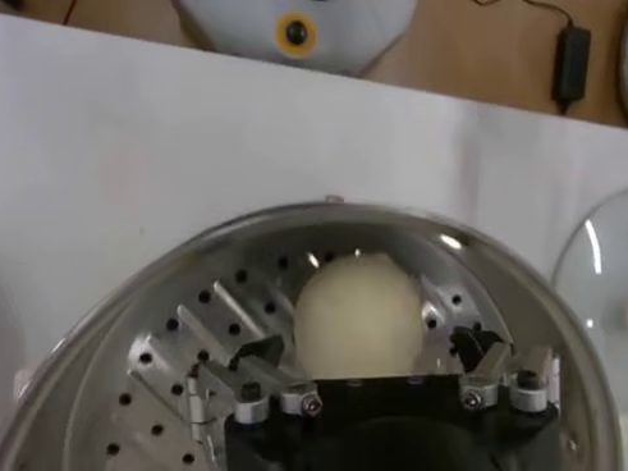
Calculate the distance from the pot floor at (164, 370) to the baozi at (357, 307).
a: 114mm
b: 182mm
a
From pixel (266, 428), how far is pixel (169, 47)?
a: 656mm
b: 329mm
b
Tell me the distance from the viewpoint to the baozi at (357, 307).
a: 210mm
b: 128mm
a
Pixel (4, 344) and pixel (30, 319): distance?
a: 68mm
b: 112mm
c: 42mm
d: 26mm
d
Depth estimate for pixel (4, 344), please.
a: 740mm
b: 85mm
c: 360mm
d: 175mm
c
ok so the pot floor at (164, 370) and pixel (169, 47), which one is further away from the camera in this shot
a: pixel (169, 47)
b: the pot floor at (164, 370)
a
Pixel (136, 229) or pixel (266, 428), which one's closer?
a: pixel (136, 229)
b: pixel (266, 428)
b
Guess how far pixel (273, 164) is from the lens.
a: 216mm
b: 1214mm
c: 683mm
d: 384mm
d
